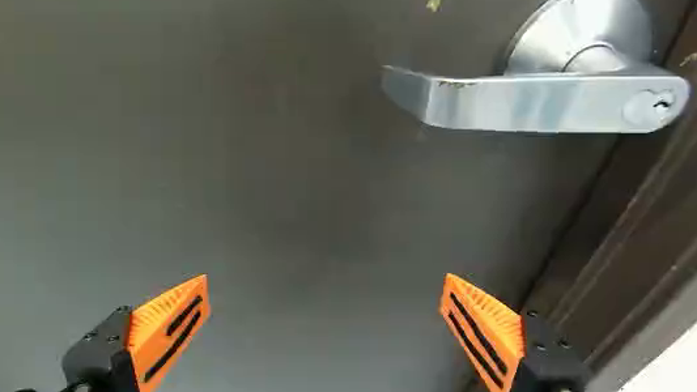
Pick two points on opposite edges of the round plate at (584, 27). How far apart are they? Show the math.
Physical size ≈ 7.7 cm
Opposite edges: (515, 36), (650, 19)
Size in the image = sqrt((650 - 515)^2 + (36 - 19)^2) = 136 px
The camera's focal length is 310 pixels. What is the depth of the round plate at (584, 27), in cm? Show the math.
Distance = focal length * physical size / size in the image = 310 * 7.7 / 136 = 17.6 cm
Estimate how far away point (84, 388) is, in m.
0.10
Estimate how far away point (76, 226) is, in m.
0.28
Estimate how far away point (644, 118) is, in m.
0.15
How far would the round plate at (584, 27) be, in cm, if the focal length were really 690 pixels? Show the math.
Distance = focal length * physical size / size in the image = 690 * 7.7 / 136 = 39.1 cm
